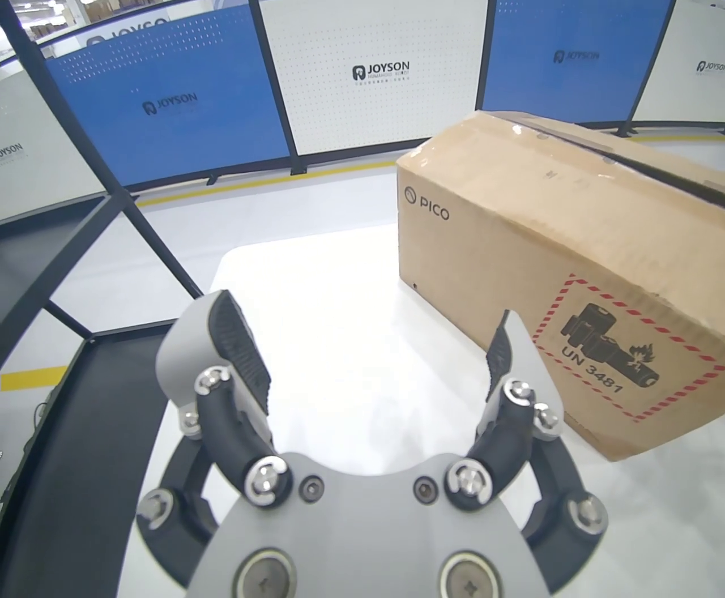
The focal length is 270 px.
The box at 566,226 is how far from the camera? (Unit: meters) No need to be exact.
0.18 meters.
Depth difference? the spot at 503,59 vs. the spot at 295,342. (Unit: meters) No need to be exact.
1.44 meters.
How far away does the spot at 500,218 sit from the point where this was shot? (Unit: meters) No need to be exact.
0.20 meters.
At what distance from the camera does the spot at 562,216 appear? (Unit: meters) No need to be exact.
0.18 meters.
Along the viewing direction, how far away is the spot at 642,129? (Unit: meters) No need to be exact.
2.16 meters.
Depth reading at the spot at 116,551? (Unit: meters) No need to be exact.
0.40 meters.
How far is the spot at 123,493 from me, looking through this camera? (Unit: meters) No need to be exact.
0.45 meters.
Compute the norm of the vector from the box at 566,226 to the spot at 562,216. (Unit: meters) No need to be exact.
0.01 meters.
